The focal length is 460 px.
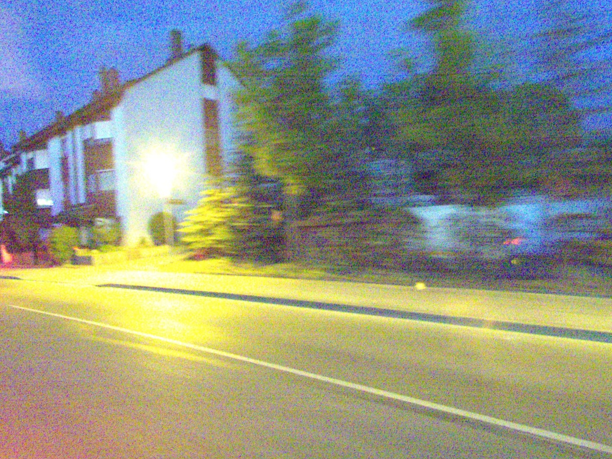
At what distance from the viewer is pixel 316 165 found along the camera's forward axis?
14.4 metres

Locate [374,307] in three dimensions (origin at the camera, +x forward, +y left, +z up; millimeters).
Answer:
(8723, -1310, -1451)

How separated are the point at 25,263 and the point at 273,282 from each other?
21.0m

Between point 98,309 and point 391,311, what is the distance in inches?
263

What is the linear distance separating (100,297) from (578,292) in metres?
12.0

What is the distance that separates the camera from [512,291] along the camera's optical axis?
931cm

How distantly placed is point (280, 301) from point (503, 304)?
4647mm

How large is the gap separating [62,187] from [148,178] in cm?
893

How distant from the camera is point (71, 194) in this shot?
27961 millimetres

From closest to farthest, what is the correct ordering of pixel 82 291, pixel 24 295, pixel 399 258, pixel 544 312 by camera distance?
pixel 544 312
pixel 399 258
pixel 24 295
pixel 82 291

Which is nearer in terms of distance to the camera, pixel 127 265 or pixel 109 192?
pixel 127 265

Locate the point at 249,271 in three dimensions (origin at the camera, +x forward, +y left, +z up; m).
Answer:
(15.31, 1.86, -1.34)

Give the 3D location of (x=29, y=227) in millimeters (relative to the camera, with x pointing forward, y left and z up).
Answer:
(26424, 15699, 109)

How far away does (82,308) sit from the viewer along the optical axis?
10.9 meters

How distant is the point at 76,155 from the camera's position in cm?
2724

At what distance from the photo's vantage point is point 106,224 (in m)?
26.0

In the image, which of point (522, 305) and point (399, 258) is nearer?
point (522, 305)

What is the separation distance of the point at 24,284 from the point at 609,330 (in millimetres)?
19527

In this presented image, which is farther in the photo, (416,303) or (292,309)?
(292,309)

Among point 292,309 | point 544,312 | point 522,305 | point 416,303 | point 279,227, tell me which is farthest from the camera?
point 279,227

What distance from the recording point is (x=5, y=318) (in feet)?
31.7

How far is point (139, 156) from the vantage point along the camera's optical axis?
25.1 metres

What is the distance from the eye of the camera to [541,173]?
8.60 meters
